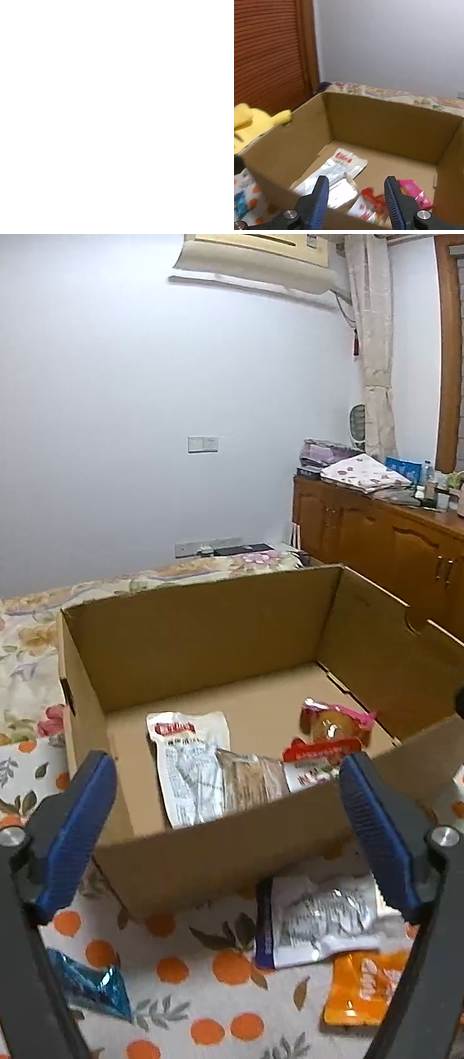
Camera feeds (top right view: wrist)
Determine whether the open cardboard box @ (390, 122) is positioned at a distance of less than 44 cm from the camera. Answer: Yes
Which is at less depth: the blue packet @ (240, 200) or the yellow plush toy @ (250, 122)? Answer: The blue packet, I think.
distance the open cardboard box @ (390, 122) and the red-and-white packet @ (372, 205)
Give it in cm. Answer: Around 16.9 cm, point to point.
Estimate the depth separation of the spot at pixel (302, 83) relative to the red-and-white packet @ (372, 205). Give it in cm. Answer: Around 103.9 cm deeper.
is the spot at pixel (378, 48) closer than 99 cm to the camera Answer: No
